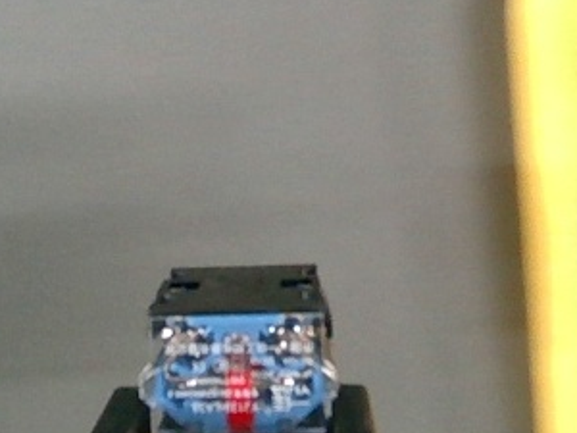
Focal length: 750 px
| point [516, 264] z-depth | 36cm |
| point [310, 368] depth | 15cm |
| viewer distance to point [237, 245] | 36cm |
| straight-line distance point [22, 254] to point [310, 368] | 25cm |
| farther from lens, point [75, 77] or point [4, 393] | point [4, 393] |
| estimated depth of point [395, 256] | 36cm |
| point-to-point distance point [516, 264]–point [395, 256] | 6cm |
